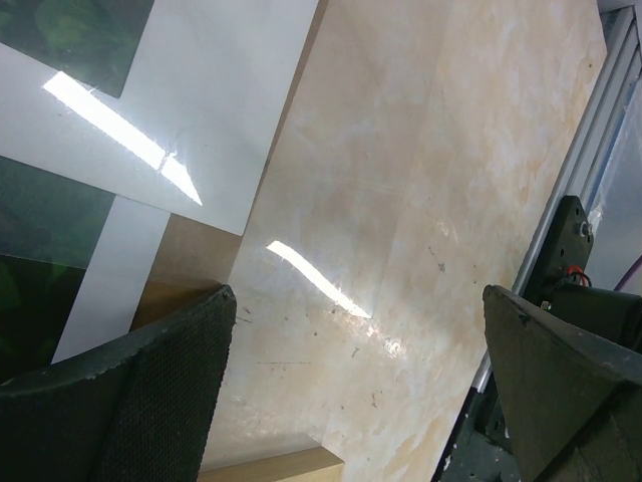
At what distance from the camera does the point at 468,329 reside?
266mm

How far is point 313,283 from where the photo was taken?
0.180 metres

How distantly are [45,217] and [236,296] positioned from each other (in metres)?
0.063

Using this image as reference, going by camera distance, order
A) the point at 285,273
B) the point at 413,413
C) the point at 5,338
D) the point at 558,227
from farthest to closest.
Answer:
the point at 558,227 → the point at 413,413 → the point at 285,273 → the point at 5,338

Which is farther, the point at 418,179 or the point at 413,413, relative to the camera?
the point at 413,413

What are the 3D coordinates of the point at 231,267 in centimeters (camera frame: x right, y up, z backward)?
(-3.1, -0.9, -15.5)

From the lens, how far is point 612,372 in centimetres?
7.2

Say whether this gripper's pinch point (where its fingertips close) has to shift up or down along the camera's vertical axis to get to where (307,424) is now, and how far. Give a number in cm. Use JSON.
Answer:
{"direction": "down", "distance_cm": 6.0}

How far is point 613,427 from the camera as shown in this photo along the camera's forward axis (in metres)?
0.069

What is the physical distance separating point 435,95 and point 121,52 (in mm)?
148

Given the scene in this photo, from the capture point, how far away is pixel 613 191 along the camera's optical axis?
0.406 metres

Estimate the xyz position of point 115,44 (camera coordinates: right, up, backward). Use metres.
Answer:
(-0.056, 0.054, -0.123)

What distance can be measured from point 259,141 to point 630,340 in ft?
0.847

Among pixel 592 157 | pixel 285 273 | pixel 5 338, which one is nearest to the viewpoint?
pixel 5 338

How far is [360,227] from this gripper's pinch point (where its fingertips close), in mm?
52

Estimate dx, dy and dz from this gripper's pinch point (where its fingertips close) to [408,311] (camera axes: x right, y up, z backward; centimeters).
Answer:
(3.3, -1.8, -7.5)

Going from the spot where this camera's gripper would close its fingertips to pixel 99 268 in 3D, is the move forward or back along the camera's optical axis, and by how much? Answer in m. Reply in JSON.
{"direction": "back", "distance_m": 0.021}

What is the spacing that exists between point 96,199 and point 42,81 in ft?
0.103

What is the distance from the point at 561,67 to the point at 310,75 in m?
0.241

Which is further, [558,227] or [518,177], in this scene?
[558,227]

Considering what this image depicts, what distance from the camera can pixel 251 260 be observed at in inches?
6.31

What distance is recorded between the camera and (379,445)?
0.223m

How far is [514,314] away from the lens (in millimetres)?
114

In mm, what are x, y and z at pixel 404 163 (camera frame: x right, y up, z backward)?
(41, 38, -208)

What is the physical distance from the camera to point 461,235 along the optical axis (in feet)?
0.812

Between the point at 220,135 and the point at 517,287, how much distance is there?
244mm
